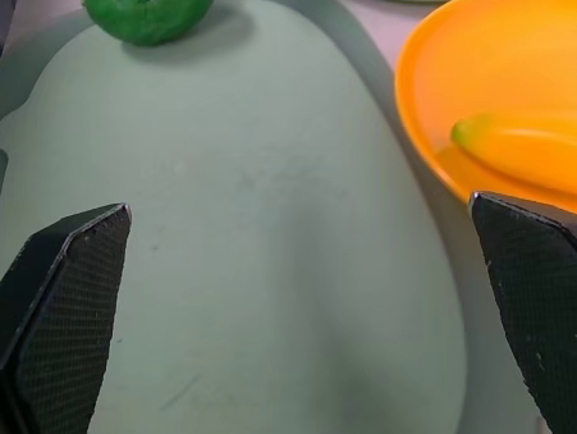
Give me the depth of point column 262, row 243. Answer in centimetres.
20 centimetres.

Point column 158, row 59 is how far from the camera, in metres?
0.27 metres.

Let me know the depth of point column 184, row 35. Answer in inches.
11 inches.

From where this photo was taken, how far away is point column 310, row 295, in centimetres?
18 centimetres.

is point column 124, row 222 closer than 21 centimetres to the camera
Yes.

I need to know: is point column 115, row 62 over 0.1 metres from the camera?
Yes.

